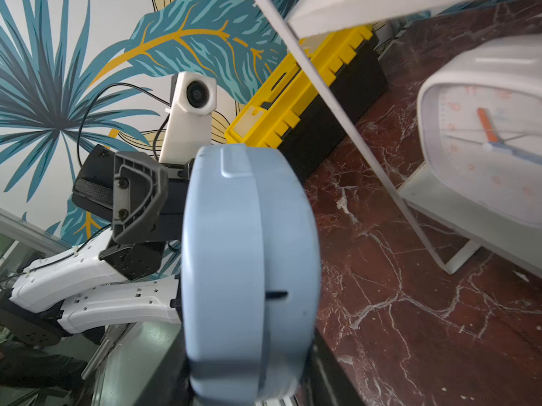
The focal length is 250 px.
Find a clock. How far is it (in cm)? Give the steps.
Pixel: (511, 108)
Opposite edges: (511, 37), (511, 219)
Apparent size = 219 - 37 = 182 px
True size ≈ 9.8 cm
Depth = focal length · true size / apparent size = 250 · 9.8 / 182 = 13.5 cm
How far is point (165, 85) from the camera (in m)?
0.581
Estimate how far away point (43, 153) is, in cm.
56.1
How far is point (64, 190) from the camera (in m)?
0.604
